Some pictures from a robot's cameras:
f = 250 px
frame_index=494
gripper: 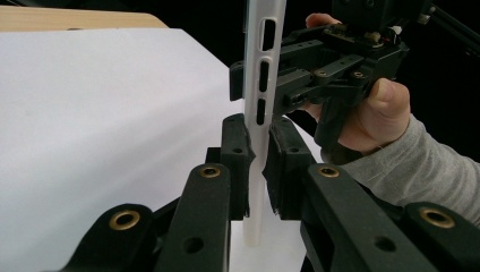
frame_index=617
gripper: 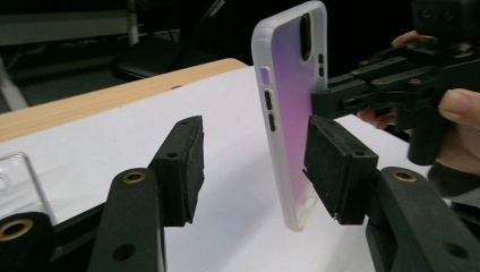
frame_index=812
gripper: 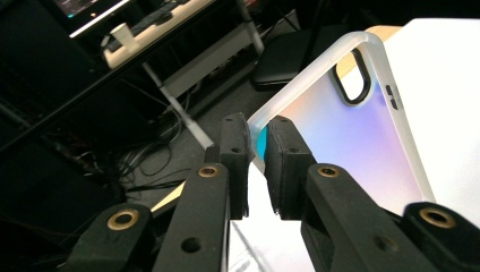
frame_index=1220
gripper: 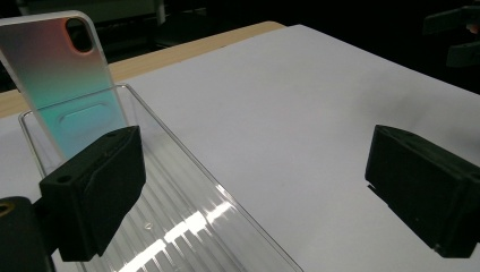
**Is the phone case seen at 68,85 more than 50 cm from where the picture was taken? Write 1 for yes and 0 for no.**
0

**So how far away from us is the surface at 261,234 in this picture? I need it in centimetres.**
23.2 cm

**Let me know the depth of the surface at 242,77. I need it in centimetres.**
43.8 cm

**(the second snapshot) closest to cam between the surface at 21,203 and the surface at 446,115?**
the surface at 446,115

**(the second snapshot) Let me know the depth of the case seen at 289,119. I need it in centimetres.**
15.1 cm

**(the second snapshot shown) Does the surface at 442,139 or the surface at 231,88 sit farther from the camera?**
the surface at 231,88

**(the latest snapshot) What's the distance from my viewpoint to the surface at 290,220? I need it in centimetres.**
25.1 cm

